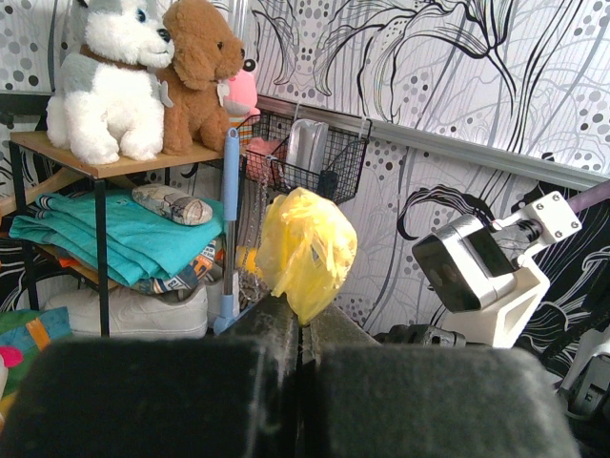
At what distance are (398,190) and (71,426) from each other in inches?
29.85

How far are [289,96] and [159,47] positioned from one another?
397mm

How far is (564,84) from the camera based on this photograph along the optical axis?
1.834 ft

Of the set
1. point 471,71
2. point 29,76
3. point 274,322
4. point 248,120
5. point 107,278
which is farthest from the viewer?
point 248,120

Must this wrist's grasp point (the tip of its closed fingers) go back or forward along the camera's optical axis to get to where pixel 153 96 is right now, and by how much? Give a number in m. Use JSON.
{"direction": "forward", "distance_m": 0.354}

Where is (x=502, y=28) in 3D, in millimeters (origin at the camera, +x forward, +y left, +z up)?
(583, -314, 328)

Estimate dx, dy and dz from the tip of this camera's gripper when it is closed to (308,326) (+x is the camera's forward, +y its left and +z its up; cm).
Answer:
(-6.1, -0.3, -0.6)

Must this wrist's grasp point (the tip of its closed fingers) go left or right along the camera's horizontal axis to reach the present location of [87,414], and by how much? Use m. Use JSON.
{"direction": "left", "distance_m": 0.017}

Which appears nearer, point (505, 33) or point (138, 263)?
point (138, 263)

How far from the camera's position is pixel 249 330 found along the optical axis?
0.084 meters

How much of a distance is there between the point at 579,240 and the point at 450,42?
39.6 centimetres

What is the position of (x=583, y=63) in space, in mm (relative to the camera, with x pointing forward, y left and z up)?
(541, -411, 252)

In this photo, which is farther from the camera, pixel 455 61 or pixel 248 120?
pixel 248 120

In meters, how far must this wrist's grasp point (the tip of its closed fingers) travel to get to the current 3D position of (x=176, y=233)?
0.455

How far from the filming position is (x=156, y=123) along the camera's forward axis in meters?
0.517

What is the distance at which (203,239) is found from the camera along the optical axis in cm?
59.0

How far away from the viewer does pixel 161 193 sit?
2.021 ft

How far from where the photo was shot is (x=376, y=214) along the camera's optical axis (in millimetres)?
792

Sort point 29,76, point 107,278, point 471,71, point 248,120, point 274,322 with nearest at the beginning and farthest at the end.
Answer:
point 274,322 → point 107,278 → point 29,76 → point 471,71 → point 248,120

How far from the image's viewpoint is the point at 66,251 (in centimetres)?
52.9

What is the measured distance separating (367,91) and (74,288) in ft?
2.275

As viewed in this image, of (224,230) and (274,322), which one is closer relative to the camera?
(274,322)

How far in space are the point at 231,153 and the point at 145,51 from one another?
193 millimetres

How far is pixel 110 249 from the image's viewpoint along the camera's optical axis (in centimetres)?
51.7

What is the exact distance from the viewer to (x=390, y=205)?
0.769 metres

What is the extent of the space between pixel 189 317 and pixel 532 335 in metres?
0.627

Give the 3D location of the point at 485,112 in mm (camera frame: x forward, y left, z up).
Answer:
(629, -308, 209)
